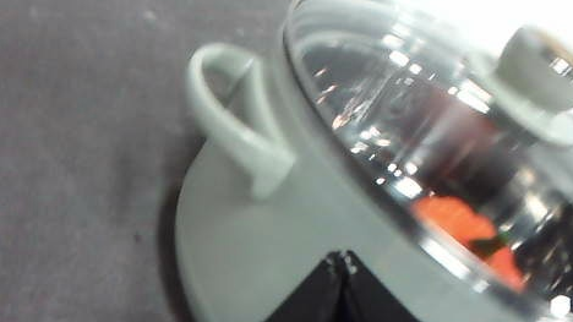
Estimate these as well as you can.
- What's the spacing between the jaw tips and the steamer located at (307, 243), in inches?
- I estimate 3.3 in.
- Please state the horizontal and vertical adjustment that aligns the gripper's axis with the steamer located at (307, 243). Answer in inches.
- It's 0.5 in to the left and 1.4 in down in the gripper's frame.
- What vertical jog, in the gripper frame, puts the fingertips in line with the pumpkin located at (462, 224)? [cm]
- Move the gripper 6.6 cm down.
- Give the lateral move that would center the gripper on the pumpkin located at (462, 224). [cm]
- That's 6.5 cm to the right.
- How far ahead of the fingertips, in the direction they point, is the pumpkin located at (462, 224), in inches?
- I'd say 6.0 in.
